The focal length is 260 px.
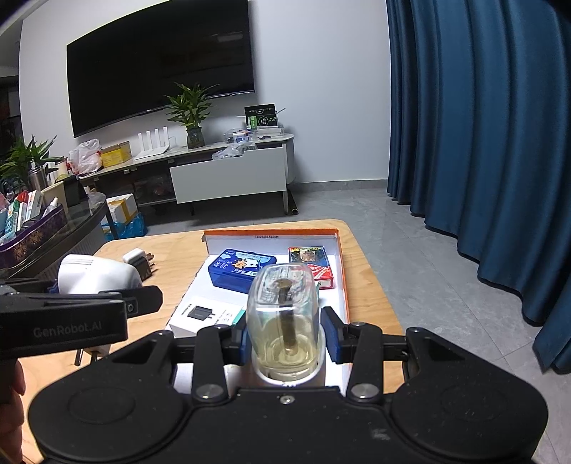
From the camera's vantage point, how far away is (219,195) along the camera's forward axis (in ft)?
4.44

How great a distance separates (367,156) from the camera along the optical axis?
1731mm

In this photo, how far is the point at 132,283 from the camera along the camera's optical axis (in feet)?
0.49

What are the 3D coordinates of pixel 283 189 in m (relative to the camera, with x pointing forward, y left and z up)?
(1.366, 0.019, 0.319)

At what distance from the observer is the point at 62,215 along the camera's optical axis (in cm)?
52.3

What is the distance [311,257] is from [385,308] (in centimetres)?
13.4

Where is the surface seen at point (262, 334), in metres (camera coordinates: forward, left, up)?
(0.102, 0.010, -0.033)

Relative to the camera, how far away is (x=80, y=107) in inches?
50.40

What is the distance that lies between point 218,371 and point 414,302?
3.027 feet

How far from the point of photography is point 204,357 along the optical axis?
0.241ft

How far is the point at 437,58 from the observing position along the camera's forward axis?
907mm

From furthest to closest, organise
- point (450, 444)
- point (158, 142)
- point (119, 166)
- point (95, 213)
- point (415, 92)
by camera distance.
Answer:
point (158, 142), point (119, 166), point (415, 92), point (95, 213), point (450, 444)

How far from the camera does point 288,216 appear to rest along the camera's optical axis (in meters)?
1.53

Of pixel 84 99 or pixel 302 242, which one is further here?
pixel 84 99

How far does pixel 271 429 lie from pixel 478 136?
4.026 feet

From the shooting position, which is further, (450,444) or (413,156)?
(413,156)

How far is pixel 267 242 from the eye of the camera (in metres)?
0.43

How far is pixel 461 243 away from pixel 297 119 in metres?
1.24

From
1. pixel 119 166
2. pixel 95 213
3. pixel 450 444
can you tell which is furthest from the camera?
pixel 119 166

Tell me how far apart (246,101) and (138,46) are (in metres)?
0.89

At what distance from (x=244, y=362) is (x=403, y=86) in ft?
5.53

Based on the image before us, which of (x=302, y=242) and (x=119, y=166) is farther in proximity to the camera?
(x=119, y=166)

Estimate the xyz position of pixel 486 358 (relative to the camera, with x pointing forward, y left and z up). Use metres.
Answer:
(0.584, -0.602, -0.327)
